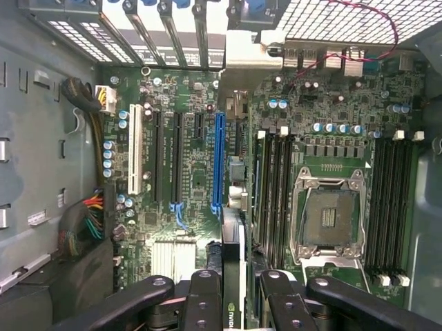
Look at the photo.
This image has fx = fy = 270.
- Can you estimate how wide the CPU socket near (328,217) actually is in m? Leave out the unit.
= 0.076
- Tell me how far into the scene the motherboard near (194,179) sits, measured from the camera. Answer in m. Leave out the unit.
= 0.275
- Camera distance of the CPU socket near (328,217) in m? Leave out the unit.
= 0.280
